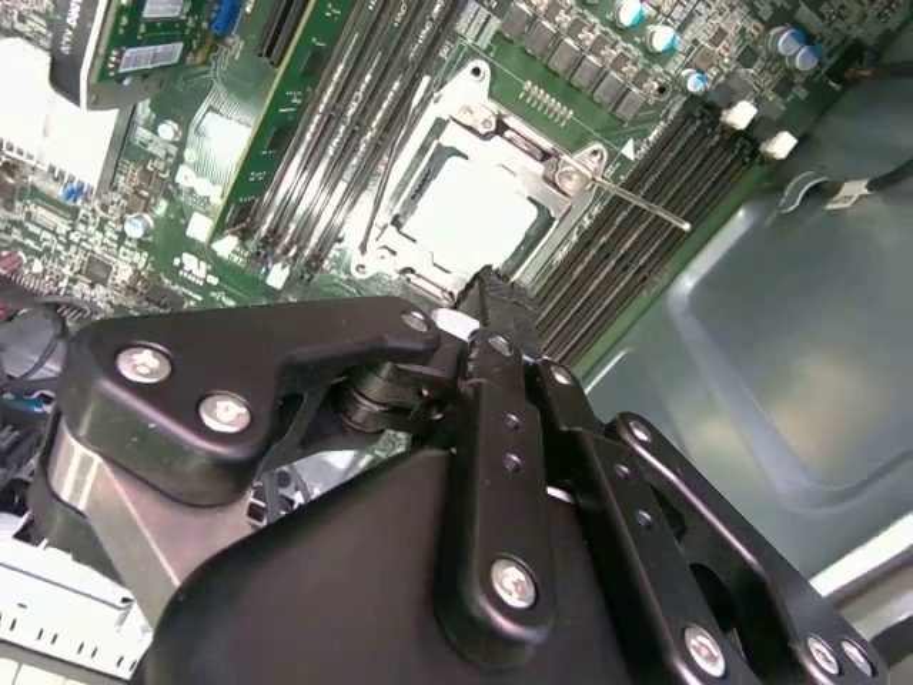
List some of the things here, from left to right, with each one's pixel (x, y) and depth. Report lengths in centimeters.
green motherboard: [284, 150]; 21.9 cm
black memory slot: [284, 19]; 19.5 cm
black memory slot: [571, 347]; 26.7 cm
black memory slot: [616, 224]; 23.7 cm
blue capacitor: [661, 39]; 19.4 cm
black memory slot: [674, 133]; 21.5 cm
black memory slot: [682, 190]; 22.7 cm
blue capacitor: [692, 80]; 20.1 cm
blue capacitor: [782, 40]; 19.4 cm
blue capacitor: [808, 57]; 19.7 cm

